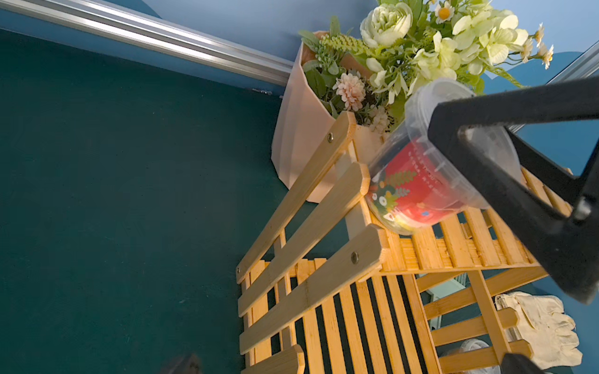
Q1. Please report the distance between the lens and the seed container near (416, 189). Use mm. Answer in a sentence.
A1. The picture puts the seed container near (416, 189) at a depth of 151 mm.

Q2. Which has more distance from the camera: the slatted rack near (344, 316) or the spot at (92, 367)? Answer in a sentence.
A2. Of the spot at (92, 367) and the slatted rack near (344, 316), the one with the larger depth is the slatted rack near (344, 316).

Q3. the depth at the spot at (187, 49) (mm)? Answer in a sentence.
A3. The camera's distance to the spot at (187, 49) comes out to 478 mm.

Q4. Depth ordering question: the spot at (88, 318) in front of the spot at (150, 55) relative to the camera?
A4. yes

